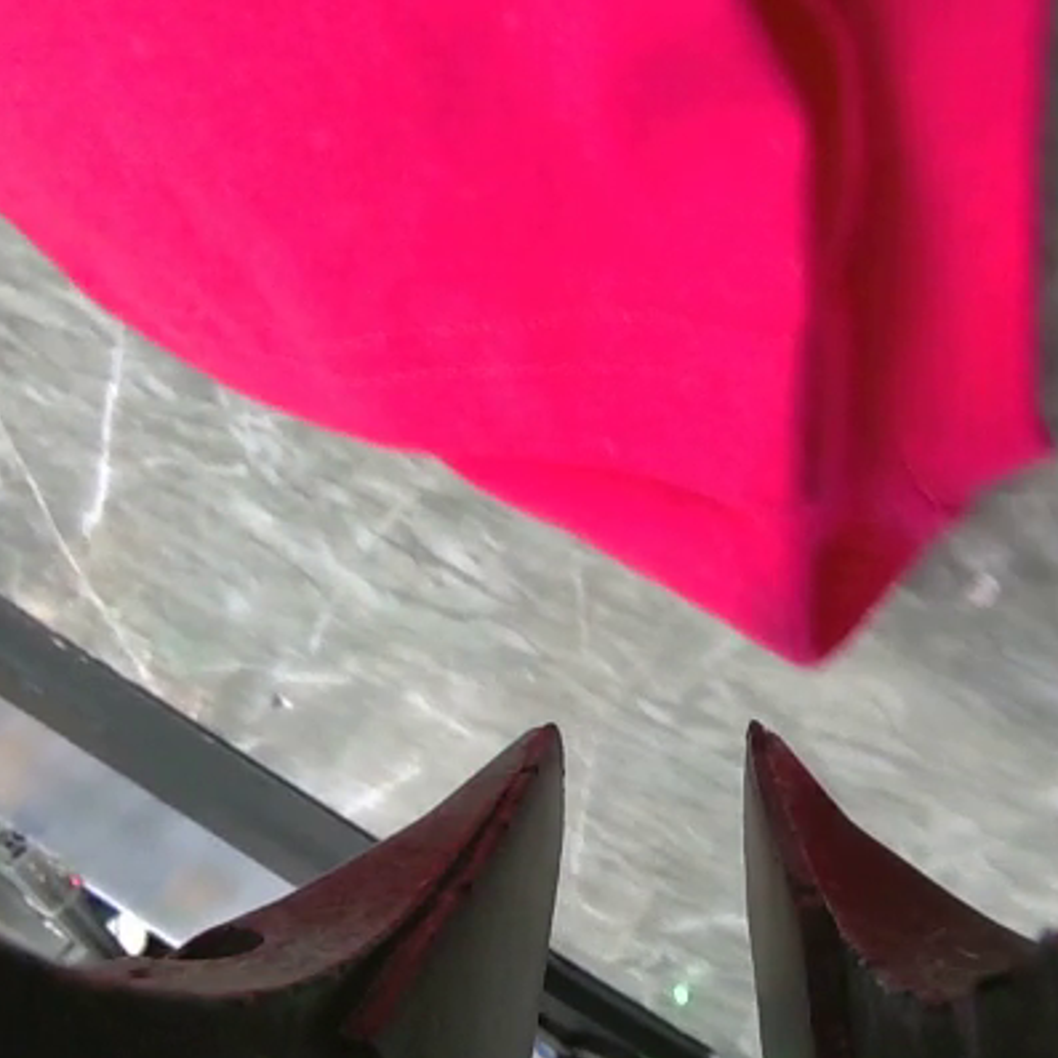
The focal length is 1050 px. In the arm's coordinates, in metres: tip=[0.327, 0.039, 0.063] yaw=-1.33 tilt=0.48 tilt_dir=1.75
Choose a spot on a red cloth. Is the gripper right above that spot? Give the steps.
Red cloth: at (675, 262)
Going straight down, the gripper lands at: (743, 613)
Gap right in the image ≈ -0.013 m
Gap up in the image ≈ 0.056 m
Image right, in the arm's axes = (cos(yaw), sin(yaw)) = (cos(-1.33), sin(-1.33)) = (0.238, -0.971)
Image up, in the arm's axes = (-sin(yaw), cos(yaw)) = (0.971, 0.238)
Move = gap right * image right + gap up * image up = -0.013 * (0.238, -0.971) + 0.056 * (0.971, 0.238) = (0.051, 0.026) m
Goal = tip + move = (0.327, 0.039) + (0.051, 0.026) = (0.378, 0.065) m
Distance to move = sqrt(0.051^2 + 0.026^2) = 0.057 m
Lined up (within 0.02 m)? 0.057 >= 0.02, so no
